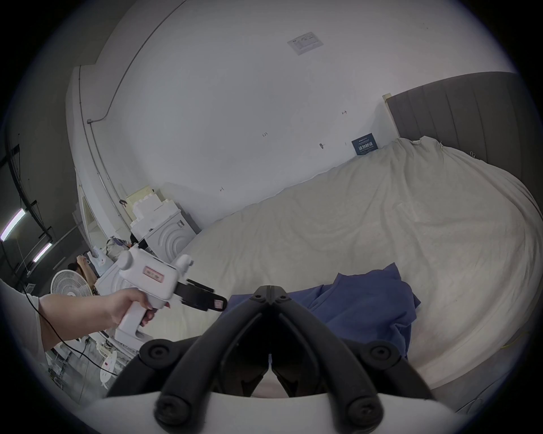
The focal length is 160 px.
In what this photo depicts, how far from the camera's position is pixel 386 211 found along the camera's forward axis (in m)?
0.379

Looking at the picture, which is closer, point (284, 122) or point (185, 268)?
point (185, 268)

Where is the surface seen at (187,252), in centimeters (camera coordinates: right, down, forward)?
(-68.8, 28.4, 117.2)

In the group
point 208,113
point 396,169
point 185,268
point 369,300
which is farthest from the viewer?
point 208,113

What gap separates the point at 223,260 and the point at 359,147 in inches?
45.66

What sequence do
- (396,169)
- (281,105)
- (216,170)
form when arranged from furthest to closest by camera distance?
(216,170) > (281,105) > (396,169)

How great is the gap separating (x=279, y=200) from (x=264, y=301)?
96.1cm

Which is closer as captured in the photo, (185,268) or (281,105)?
(185,268)

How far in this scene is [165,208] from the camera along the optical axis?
1.512 m

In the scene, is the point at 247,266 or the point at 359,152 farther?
the point at 359,152

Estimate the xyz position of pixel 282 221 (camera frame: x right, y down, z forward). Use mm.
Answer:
(51, 20, 717)

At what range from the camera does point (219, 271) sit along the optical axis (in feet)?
2.045

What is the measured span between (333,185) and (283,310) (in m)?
0.763

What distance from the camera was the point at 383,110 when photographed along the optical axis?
80.5 centimetres

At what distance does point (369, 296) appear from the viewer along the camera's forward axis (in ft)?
0.672

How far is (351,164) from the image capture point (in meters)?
0.897

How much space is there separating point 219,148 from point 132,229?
3.710 feet

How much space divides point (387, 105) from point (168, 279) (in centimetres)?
138.5

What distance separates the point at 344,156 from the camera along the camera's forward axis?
41.98 inches

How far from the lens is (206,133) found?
123.7 cm

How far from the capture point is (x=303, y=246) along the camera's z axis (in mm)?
483

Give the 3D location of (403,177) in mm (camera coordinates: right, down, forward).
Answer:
(468, -141, 434)

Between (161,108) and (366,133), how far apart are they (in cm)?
195.3
